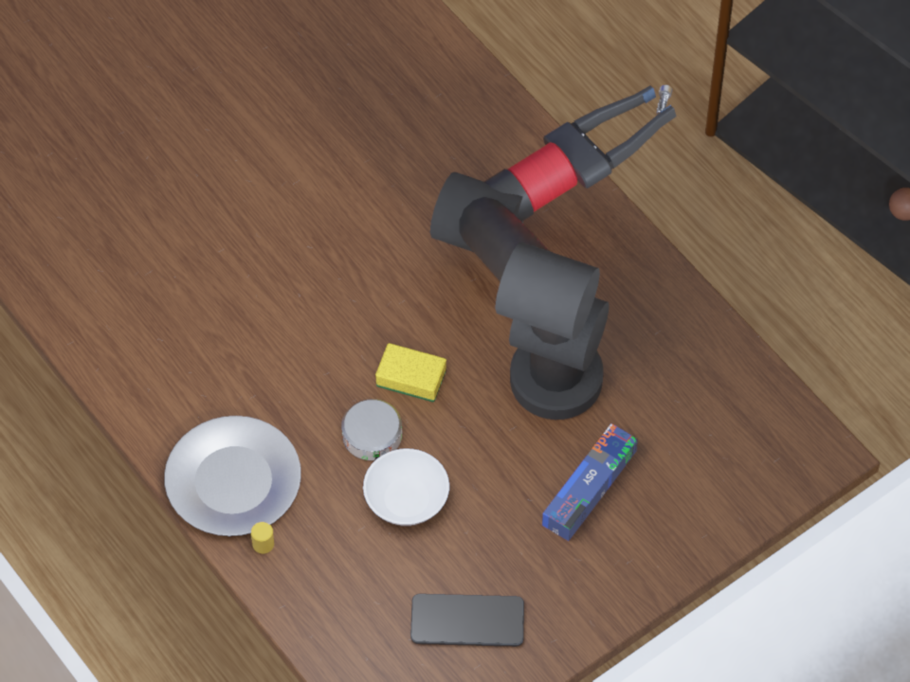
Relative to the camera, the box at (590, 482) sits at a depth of 4.1 meters.
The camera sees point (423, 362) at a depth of 4.2 meters.
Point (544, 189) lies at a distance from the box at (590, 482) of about 0.4 meters.
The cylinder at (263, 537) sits 4.1 meters from the camera.
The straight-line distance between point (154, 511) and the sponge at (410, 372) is 0.9 meters.
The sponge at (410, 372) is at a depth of 4.2 meters.
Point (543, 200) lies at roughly 4.2 meters from the camera.
